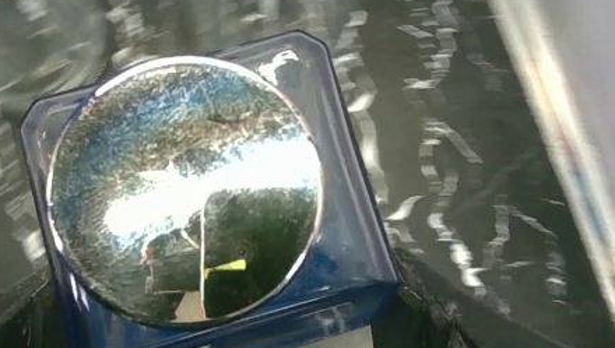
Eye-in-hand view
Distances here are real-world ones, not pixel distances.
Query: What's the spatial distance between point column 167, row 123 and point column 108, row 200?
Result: It comes to 0.016 m.
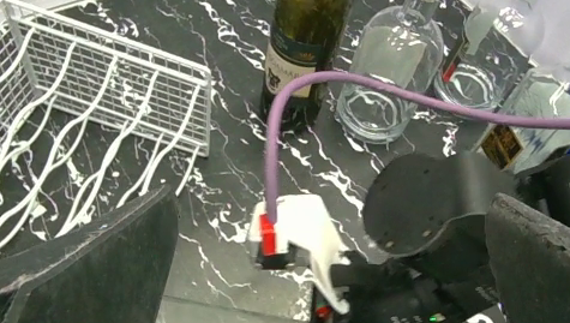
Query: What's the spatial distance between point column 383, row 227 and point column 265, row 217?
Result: It comes to 0.082 m.
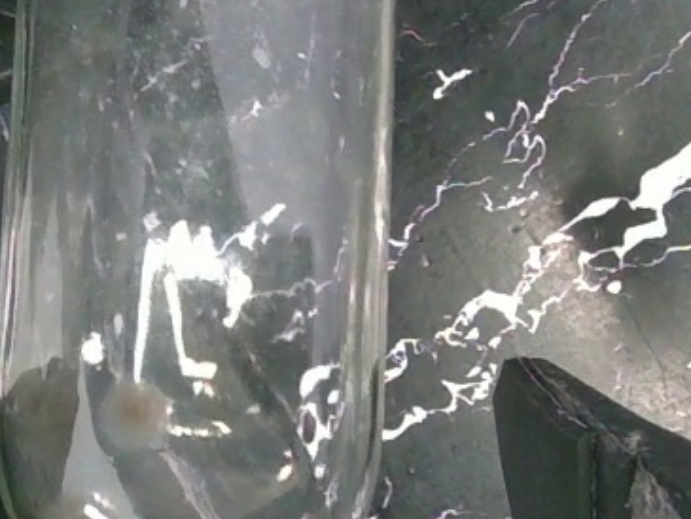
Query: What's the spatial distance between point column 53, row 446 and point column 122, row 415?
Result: It comes to 0.011 m.
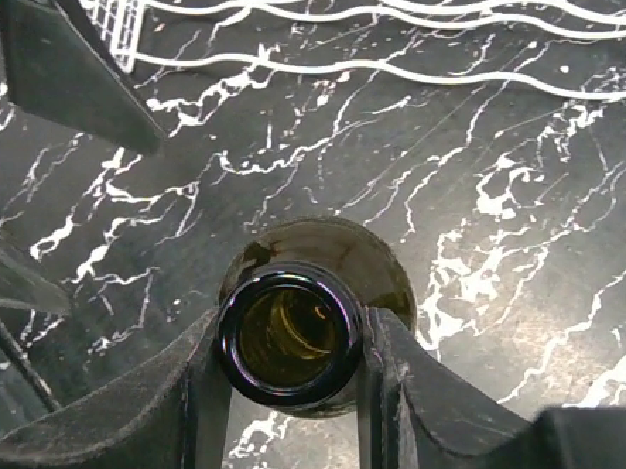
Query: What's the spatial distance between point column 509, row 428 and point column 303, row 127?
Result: It comes to 0.369 m.
